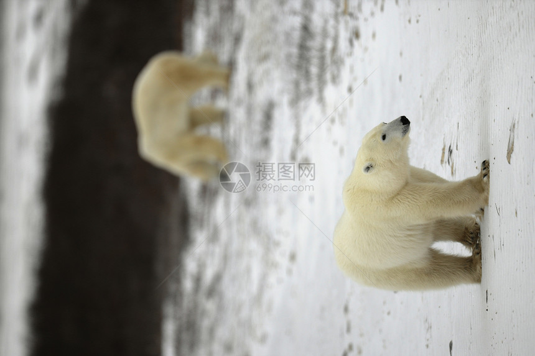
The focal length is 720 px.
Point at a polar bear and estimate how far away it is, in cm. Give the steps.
Pixel: (406, 218)
Endpoints: (364, 137), (443, 286)
Apparent size = √((443 − 364)² + (286 − 137)²) = 169 px
Real size ≈ 113.0 cm
Distance from the camera = focal length × real size / apparent size = 720 × 113.0 / 169 = 481.4 cm
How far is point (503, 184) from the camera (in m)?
4.28
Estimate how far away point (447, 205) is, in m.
4.53
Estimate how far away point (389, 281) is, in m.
5.02
